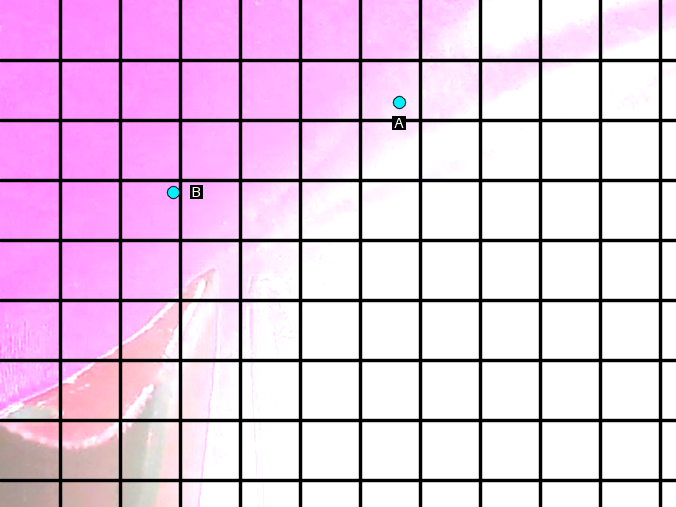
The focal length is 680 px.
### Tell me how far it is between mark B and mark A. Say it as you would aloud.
five centimetres

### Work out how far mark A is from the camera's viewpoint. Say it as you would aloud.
fifteen centimetres

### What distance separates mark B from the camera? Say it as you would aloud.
fourteen centimetres

